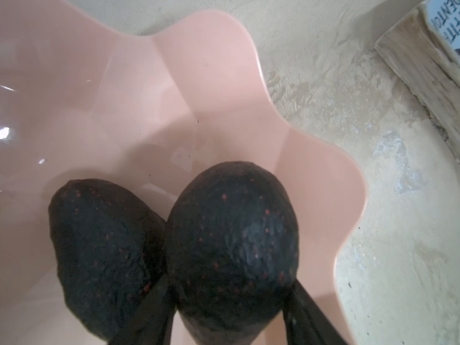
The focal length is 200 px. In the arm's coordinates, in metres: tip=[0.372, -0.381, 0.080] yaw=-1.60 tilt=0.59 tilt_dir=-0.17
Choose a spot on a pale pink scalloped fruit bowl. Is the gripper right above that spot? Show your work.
Pale pink scalloped fruit bowl: pixel (80, 100)
Where the gripper would land: (228, 287)
Gap right in the image ≈ -0.089 m
Gap up in the image ≈ 0.095 m
Image right, in the arm's axes = (cos(yaw), sin(yaw)) = (cos(-1.60), sin(-1.60)) = (-0.029, -1.000)
Image up, in the arm's axes = (-sin(yaw), cos(yaw)) = (1.000, -0.029)
Move = gap right × image right + gap up × image up = -0.089 × (-0.029, -1.000) + 0.095 × (1.000, -0.029) = (0.098, 0.086) m
Goal = tip + move = (0.372, -0.381) + (0.098, 0.086) = (0.470, -0.295) m
Length of the move = √(0.098² + 0.086²) = 0.130 m
Lined up (within 0.02 m)? 0.130 ≥ 0.02, so no
